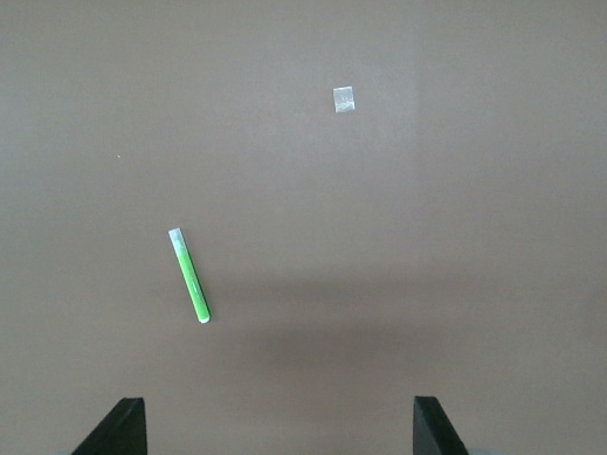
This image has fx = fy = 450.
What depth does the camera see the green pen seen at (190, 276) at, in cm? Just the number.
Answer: 59.4
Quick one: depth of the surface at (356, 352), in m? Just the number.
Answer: 0.607
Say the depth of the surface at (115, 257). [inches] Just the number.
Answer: 24.0
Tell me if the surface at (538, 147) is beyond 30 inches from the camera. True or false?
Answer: false
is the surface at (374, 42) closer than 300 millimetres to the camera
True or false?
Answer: false
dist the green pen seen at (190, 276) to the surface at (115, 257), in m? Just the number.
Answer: 0.108
